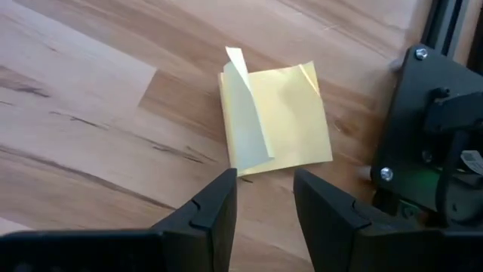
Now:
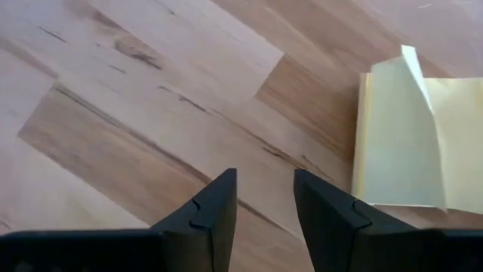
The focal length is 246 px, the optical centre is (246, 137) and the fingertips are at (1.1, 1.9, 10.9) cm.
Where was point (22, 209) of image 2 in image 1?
out of view
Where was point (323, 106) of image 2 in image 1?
[197, 104]
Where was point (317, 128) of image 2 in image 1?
[194, 122]
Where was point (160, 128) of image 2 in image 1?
[56, 147]
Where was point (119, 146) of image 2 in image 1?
[16, 170]
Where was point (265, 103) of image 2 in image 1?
[148, 111]
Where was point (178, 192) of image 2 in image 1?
[82, 200]
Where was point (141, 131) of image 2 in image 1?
[37, 153]
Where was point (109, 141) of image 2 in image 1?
[6, 168]
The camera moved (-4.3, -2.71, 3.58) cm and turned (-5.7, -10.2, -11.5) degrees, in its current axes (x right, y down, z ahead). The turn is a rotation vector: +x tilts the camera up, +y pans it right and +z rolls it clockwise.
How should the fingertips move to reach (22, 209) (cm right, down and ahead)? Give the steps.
In image 1: out of view, so can't triangulate
Depth by eye ≈ 14.2 cm
Right of the camera ≈ -13.1 cm
Down from the camera ≈ 4.2 cm
From the fingertips = (right, down, depth) - fingertips = (-13.1, 4.2, 14.2) - (1.1, 1.9, 10.9) = (-14.2, 2.3, 3.3) cm
Between the fingers? no
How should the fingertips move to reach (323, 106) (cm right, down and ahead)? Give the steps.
In image 1: (197, 104)
Lens distortion: small
Corrected for the turn = (197, 104) rotated by (5.7, 10.2, 11.5) degrees = (251, 75)
Parallax in x = 251 - 323 = -72 px
Pixels from centre = 251 - 246 = 5 px
Depth = (focal length · move right - pixels from centre · move ahead) / parallax = (246 · (-4.3) - 5 · 3.58) / (-72) = (-1057.8 - 17.9) / (-72) = -1075.7 / (-72) = 14.9 cm
Right of the camera = (x - centre x) · depth / focal length = (323 - 246) · 14.9 / 246 = 4.7 cm
Down from the camera = (y - centre y) · depth / focal length = (106 - 137) · 14.9 / 246 = -1.9 cm
From the fingertips = (right, down, depth) - fingertips = (4.7, -1.9, 14.9) - (1.1, 1.9, 10.9) = (3.6, -3.8, 4.0) cm
Between the fingers? no
